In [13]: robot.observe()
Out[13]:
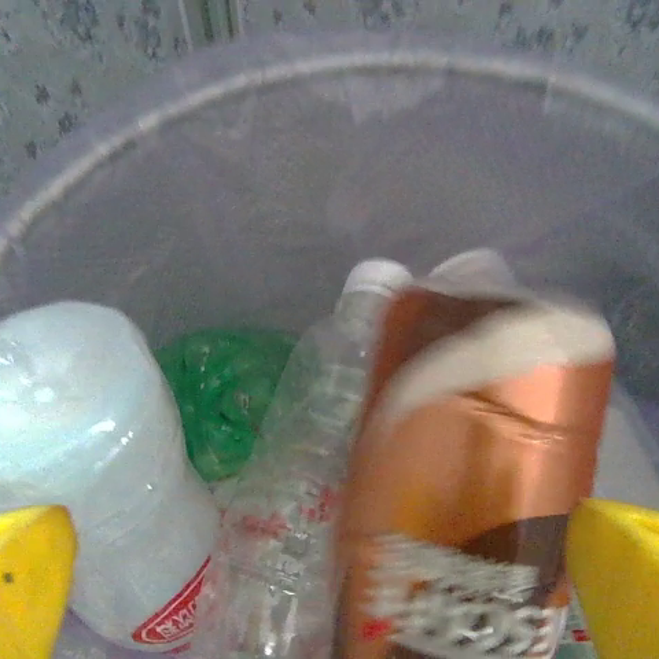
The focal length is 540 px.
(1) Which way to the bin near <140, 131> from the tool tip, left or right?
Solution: left
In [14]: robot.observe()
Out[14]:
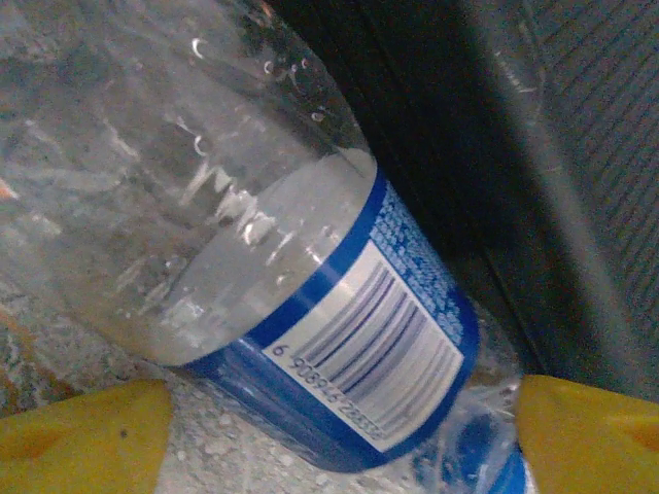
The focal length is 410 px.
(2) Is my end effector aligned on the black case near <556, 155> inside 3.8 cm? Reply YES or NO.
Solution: NO
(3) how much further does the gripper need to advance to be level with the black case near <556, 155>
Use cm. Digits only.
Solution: 0.9
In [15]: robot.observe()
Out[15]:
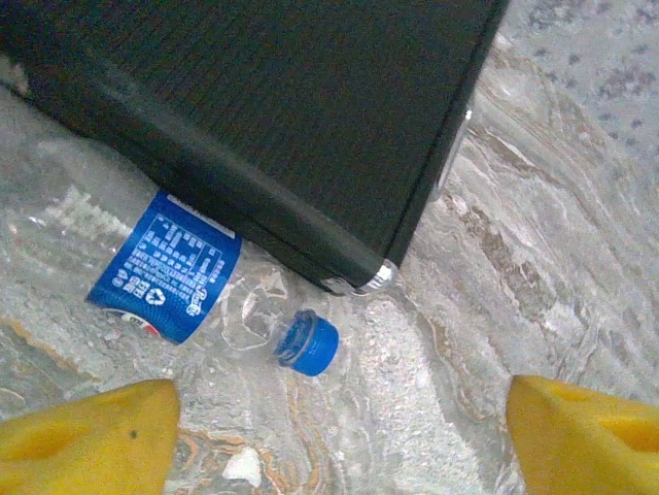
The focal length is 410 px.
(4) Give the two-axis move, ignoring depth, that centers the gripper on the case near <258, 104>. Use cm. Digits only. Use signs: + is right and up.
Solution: (-3.7, 5.2)
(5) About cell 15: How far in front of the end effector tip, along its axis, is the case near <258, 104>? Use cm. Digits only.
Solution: 12.0
